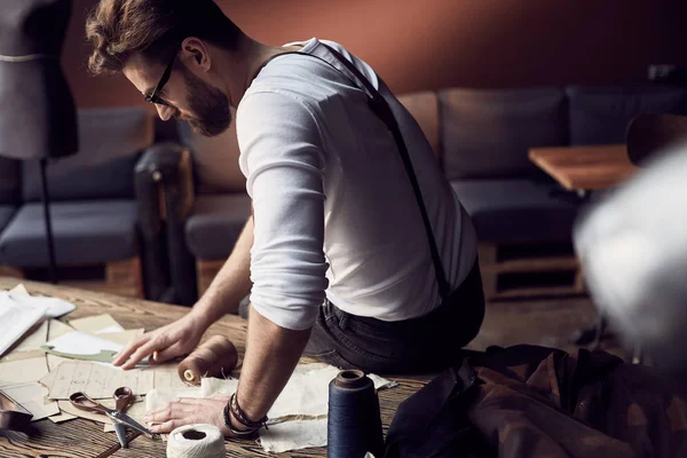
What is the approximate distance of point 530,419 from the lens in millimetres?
1200

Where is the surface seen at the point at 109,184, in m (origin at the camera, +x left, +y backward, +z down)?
(1.21, -4.23, -0.23)

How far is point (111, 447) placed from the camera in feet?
4.58

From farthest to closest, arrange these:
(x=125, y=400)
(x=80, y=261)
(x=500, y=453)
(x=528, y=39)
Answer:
1. (x=528, y=39)
2. (x=80, y=261)
3. (x=125, y=400)
4. (x=500, y=453)

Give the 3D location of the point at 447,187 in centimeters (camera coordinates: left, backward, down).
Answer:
(-21, -162, -8)

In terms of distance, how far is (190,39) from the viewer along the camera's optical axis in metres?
1.44

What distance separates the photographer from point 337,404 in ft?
3.98

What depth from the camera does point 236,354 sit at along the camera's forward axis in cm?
170

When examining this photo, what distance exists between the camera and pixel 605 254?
54 centimetres

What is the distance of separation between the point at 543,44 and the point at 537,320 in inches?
66.7

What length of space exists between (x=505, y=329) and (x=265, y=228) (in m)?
2.62

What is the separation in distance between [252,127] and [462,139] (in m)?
3.09

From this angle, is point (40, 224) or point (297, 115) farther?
point (40, 224)

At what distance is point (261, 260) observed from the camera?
1.29 metres

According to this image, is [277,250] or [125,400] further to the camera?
[125,400]

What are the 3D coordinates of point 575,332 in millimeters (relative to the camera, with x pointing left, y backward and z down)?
(-1024, -3602, 458)

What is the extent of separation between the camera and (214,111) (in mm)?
1541

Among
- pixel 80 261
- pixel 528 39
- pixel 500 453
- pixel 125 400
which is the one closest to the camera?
pixel 500 453

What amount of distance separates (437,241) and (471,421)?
0.41m

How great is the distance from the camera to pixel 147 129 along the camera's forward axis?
4.23 meters

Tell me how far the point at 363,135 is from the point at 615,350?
7.97ft

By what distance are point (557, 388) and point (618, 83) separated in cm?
380

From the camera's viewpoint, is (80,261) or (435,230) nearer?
(435,230)
